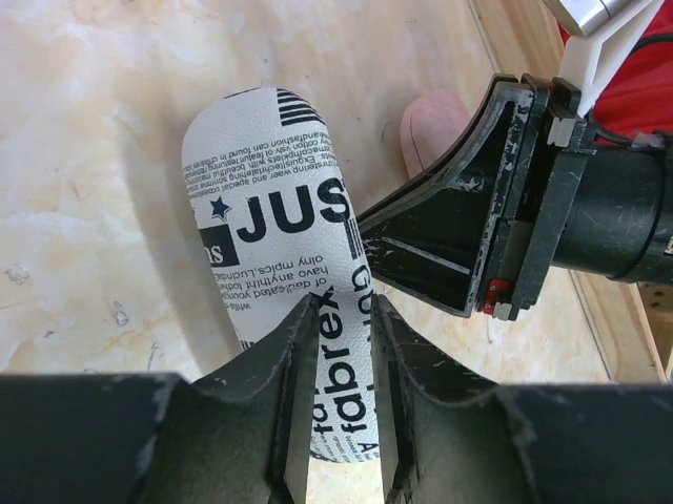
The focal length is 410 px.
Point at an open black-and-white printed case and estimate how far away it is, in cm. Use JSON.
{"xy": [267, 201], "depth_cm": 15.1}
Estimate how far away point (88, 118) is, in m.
0.16
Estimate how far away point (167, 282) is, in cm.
18.1
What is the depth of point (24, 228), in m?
0.15
